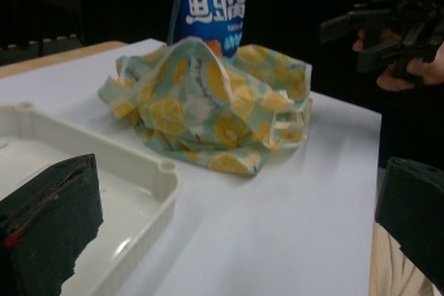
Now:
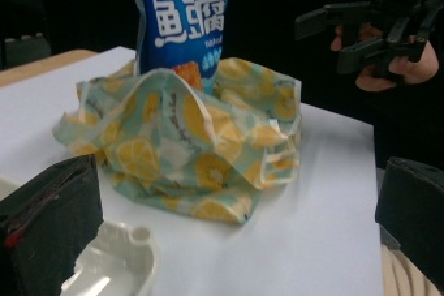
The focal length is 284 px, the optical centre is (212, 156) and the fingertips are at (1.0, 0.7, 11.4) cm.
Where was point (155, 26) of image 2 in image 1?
[187, 6]
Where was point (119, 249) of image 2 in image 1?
[148, 178]
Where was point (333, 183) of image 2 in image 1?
[337, 157]
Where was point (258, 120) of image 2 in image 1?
[269, 89]
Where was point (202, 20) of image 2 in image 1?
[226, 6]
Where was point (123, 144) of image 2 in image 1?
[155, 102]
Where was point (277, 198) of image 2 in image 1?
[285, 162]
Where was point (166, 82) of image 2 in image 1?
[194, 49]
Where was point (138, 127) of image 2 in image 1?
[168, 89]
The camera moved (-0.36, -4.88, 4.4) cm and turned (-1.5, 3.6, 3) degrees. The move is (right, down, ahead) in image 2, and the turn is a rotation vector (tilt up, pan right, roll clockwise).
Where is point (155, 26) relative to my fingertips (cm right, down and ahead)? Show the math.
Match in image 1: (187, 6)
Lens distortion: small
Without the rotation = (187, 6) rotated by (1.5, -3.6, -3) degrees = (160, -3)
Parallax in y = -3 - 26 = -29 px
Pixels from centre = -3 - 156 = -159 px
Depth = (focal length * move down - pixels from centre * move ahead) / parallax = (284 * (-4.88) - (-159) * 4.4) / (-29) = (-1385.92 - (-699.6)) / (-29) = -686.32 / (-29) = 23.7 cm
Right of the camera = (x - centre x) * depth / focal length = (155 - 212) * 23.7 / 284 = -4.8 cm
Down from the camera = (y - centre y) * depth / focal length = (26 - 156) * 23.7 / 284 = -10.8 cm
From the fingertips = (right, down, depth) - fingertips = (-4.8, -10.8, 23.7) - (1.0, 0.7, 11.4) = (-5.8, -11.5, 12.3) cm
Between the fingers? no
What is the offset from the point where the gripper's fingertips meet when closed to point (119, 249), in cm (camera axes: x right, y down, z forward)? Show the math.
Match in image 1: (148, 178)
Lens distortion: small
Without the rotation = (148, 178) rotated by (1.5, -3.6, -3) degrees = (130, 175)
Parallax in y = 175 - 249 = -74 px
Pixels from centre = 175 - 156 = 19 px
Depth = (focal length * move down - pixels from centre * move ahead) / parallax = (284 * (-4.88) - 19 * 4.4) / (-74) = (-1385.92 - 83.6) / (-74) = -1469.52 / (-74) = 19.9 cm
Right of the camera = (x - centre x) * depth / focal length = (119 - 212) * 19.9 / 284 = -6.5 cm
Down from the camera = (y - centre y) * depth / focal length = (249 - 156) * 19.9 / 284 = 6.5 cm
From the fingertips = (right, down, depth) - fingertips = (-6.5, 6.5, 19.9) - (1.0, 0.7, 11.4) = (-7.5, 5.8, 8.5) cm
Between the fingers? no
